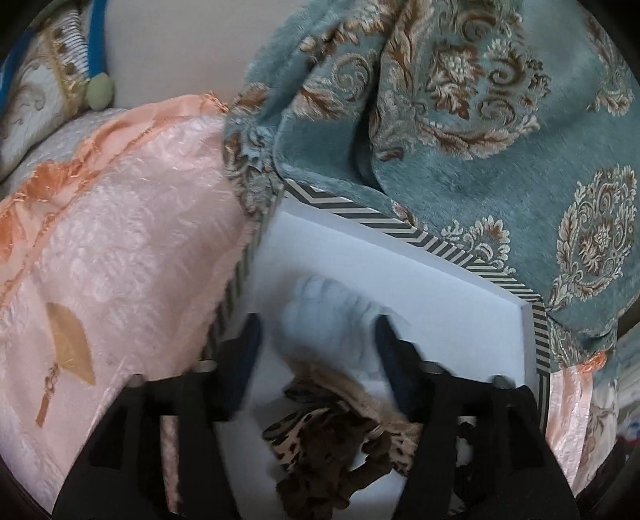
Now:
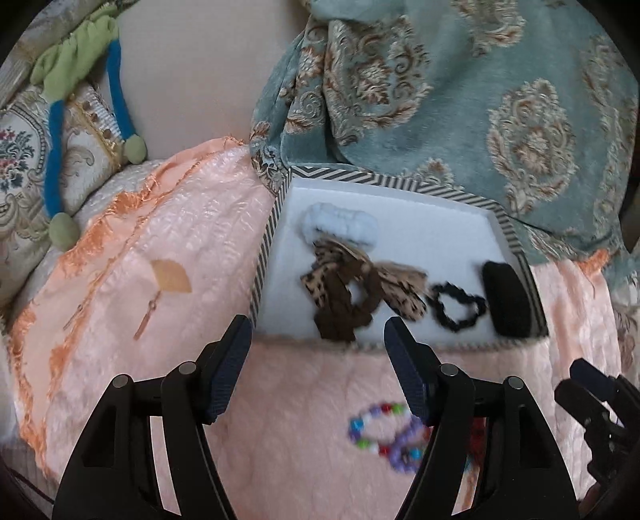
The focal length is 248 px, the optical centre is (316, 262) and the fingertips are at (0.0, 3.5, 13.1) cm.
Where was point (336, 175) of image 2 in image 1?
[360, 214]
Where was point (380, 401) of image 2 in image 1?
out of view
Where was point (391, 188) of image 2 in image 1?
[435, 255]
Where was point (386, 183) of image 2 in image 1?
[431, 247]
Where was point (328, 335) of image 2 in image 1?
[295, 513]
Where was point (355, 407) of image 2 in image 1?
out of view
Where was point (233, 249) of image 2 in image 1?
[155, 323]
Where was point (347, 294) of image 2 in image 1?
[336, 469]
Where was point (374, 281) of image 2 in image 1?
[382, 450]
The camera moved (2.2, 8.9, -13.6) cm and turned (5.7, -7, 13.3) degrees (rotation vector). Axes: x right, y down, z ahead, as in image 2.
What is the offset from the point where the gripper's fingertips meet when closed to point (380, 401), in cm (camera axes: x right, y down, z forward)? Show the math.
Match in image 1: out of view, so can't triangulate
Depth by eye ≈ 17.9 cm
Right of the camera ≈ 5.3 cm
Down from the camera ≈ 11.6 cm
Offset = (right, down, depth) − fingertips = (5.3, 11.6, 17.9) − (0.0, 3.5, 13.1) = (5.3, 8.1, 4.8) cm
Between the fingers? no
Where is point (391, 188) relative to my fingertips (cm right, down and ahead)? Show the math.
Match in image 1: (435, 255)
Lens distortion: small
Corrected for the turn = (435, 255) rotated by (-5.7, 7, -13.3) degrees = (472, 247)
Disparity in x = 472 − 391 = 81 px
Pixels from centre = 472 − 316 = 156 px
Depth = (focal length × move right − pixels from centre × move ahead) / disparity = (248 × 2.2 − 156 × (-13.6)) / 81 = (545.6 − (-2121.6)) / 81 = 2667.2 / 81 = 32.9 cm
Right of the camera ≈ 10.6 cm
Down from the camera ≈ -10.5 cm
Offset = (right, down, depth) − fingertips = (10.6, -10.5, 32.9) − (0.0, 3.5, 13.1) = (10.6, -14.0, 19.8) cm
Between the fingers? no
